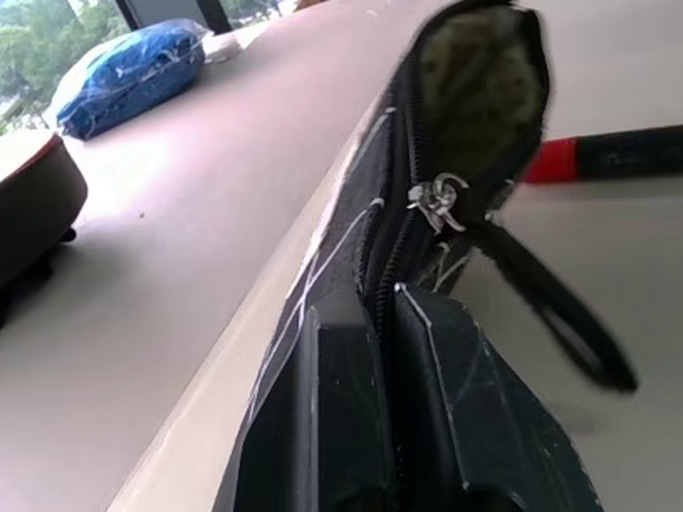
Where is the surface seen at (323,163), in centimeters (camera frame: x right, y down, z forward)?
(-1.1, -5.4, 39.1)

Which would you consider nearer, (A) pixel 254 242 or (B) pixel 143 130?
(A) pixel 254 242

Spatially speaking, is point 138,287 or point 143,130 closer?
point 138,287

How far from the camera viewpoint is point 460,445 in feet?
0.21

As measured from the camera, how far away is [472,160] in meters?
0.15

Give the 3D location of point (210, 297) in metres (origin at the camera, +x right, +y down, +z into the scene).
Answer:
(-0.062, 0.020, 0.314)

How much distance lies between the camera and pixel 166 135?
21.57 inches

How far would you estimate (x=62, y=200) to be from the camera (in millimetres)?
371

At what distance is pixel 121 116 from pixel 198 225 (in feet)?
1.00

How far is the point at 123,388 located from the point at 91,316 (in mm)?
78

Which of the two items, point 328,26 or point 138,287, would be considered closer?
point 138,287

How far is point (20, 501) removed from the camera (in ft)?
0.80

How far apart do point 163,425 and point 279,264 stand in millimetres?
97

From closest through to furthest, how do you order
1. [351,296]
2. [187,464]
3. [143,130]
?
[351,296], [187,464], [143,130]

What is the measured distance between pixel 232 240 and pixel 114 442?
0.13 meters

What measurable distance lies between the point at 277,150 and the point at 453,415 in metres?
0.38

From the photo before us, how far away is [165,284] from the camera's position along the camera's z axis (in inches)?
13.42

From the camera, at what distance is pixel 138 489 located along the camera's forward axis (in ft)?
0.74

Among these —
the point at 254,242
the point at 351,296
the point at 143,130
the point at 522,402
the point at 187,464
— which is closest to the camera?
the point at 522,402

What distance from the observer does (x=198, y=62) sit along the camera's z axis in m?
0.63

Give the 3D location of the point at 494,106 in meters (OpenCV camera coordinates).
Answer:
(0.035, -0.035, 0.156)

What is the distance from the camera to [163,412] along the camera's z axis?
25.6cm

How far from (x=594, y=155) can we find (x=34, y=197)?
0.28 meters
